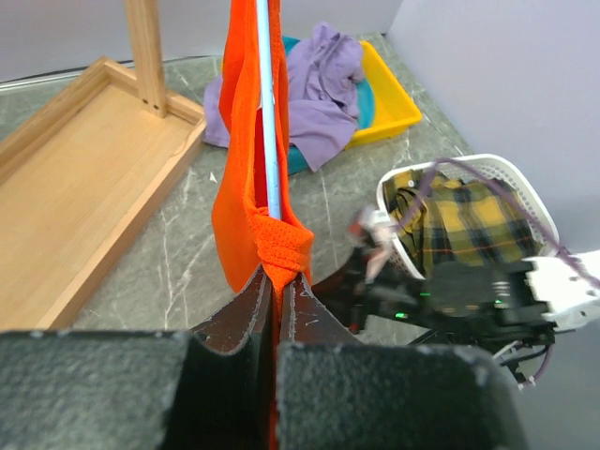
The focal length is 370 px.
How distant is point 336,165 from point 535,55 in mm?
443

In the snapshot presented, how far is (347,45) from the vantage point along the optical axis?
74.4 centimetres

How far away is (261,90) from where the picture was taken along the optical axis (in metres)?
0.13

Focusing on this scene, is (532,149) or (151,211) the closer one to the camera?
(151,211)

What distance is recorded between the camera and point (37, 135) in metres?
0.59

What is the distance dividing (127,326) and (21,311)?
0.14 metres

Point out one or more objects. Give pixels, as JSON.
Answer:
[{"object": "hanger", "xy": [268, 112]}]

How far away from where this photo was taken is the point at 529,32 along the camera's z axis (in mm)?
706

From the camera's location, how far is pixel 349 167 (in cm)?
75.8

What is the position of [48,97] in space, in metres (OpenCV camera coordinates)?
(-0.457, -0.238, 0.662)

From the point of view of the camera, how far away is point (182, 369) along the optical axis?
0.04 metres

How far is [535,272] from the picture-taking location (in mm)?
387

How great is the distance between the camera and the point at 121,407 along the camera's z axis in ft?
0.10

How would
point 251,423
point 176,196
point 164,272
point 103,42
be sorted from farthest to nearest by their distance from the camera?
point 103,42, point 176,196, point 164,272, point 251,423

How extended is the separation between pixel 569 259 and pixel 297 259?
1.256 feet

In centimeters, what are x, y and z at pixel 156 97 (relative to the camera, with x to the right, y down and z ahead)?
(-25.5, -23.2, 65.2)

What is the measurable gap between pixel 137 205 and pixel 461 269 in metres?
0.46

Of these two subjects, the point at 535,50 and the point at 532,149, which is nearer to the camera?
the point at 535,50
